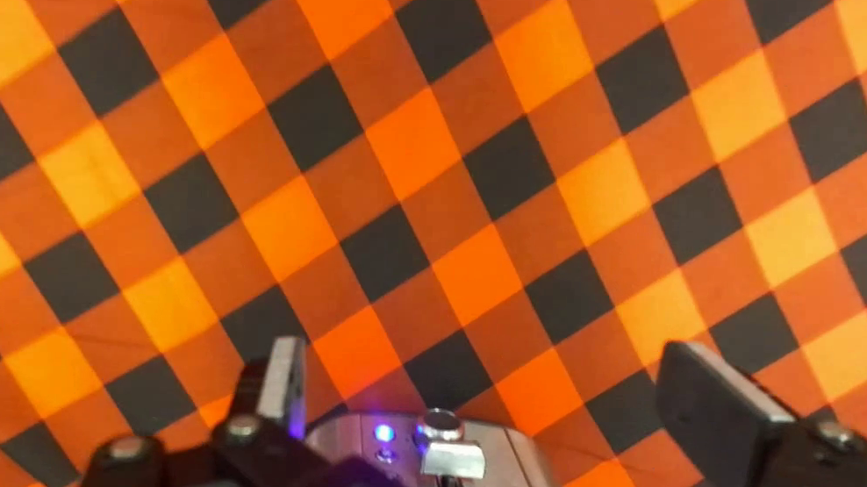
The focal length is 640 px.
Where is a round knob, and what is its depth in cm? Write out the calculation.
Position in the image: (440, 426)
Opposite edges: (419, 424), (462, 424)
Size in the image = 462 − 419 = 43 px
True size ≈ 2.3 cm
Distance from the camera = focal length × true size ÷ size in the image = 640 × 2.3 ÷ 43 = 34.2 cm
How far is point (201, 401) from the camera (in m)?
0.38
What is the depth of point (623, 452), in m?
0.39
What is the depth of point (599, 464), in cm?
38.8
